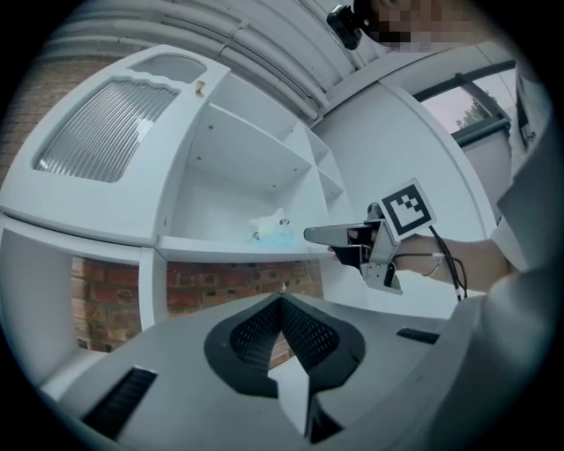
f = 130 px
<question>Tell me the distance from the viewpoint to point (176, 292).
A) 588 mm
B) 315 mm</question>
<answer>B</answer>
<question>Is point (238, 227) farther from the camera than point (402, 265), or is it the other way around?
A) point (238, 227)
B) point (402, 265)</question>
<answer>A</answer>
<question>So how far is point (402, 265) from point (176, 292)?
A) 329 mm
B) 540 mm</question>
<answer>B</answer>
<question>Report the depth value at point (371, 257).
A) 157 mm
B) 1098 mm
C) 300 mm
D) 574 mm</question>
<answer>A</answer>
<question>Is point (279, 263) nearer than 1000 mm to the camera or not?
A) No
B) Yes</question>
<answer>B</answer>
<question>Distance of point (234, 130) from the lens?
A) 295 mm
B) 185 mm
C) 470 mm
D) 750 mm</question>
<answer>A</answer>
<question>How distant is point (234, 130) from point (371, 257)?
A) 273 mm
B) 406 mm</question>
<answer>B</answer>
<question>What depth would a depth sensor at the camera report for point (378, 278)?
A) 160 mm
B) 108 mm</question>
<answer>A</answer>
